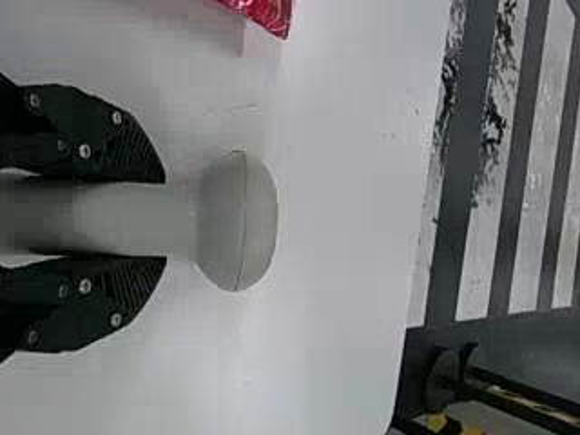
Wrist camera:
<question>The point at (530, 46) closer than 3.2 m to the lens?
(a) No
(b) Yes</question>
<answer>b</answer>
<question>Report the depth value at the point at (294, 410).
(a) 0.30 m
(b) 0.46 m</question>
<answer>a</answer>
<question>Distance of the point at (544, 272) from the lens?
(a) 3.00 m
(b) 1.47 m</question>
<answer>a</answer>
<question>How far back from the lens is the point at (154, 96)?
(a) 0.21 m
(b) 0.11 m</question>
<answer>a</answer>
